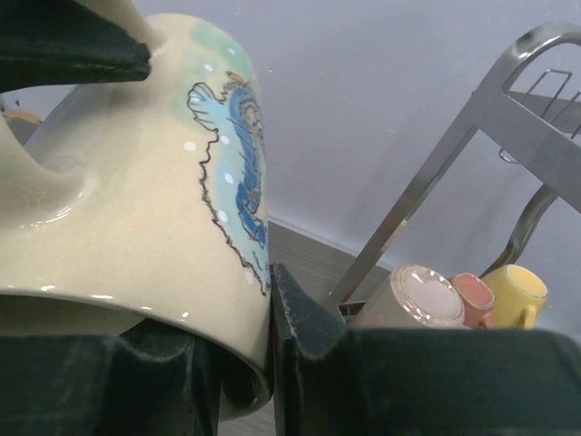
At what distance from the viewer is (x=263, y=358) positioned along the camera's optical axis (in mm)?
94

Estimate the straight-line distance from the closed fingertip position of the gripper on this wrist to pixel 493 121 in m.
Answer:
0.254

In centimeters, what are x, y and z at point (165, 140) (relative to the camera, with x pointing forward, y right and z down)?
(9.9, -3.2, -2.0)

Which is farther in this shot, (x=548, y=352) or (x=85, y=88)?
(x=85, y=88)

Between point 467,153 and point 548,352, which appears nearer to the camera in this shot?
point 548,352

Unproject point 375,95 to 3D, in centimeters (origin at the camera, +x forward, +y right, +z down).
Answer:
(56.5, 11.7, -17.1)

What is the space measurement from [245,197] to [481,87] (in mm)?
287

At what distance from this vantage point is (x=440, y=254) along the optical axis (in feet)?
2.281

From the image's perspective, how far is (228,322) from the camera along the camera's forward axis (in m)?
0.085

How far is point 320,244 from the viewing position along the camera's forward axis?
68.7 centimetres

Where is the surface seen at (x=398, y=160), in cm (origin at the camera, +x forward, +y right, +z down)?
(61.3, 16.1, -8.7)

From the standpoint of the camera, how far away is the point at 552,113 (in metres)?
0.353

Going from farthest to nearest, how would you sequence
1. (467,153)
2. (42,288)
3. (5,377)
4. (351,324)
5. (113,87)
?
1. (467,153)
2. (351,324)
3. (113,87)
4. (42,288)
5. (5,377)

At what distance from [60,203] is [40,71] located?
1.12 inches

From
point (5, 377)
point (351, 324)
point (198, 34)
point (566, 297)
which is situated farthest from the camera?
point (566, 297)

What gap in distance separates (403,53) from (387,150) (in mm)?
139

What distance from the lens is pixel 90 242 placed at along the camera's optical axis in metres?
0.077

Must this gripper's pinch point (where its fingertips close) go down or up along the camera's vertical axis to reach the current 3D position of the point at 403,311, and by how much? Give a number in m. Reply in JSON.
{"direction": "down", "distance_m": 0.074}

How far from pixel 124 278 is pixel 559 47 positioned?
0.595m

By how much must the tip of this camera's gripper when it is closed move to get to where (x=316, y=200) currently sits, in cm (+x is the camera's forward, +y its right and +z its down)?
(53.3, 6.0, -5.0)

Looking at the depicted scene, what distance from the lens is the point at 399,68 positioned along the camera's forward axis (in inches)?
21.19

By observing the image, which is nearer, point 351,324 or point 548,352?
point 548,352

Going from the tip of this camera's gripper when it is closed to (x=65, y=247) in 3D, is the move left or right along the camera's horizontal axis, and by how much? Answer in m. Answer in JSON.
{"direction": "left", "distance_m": 0.028}

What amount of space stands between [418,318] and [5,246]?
0.384 meters

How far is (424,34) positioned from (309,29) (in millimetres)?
146

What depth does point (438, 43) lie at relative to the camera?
1.683 ft

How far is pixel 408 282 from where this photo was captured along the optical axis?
426mm
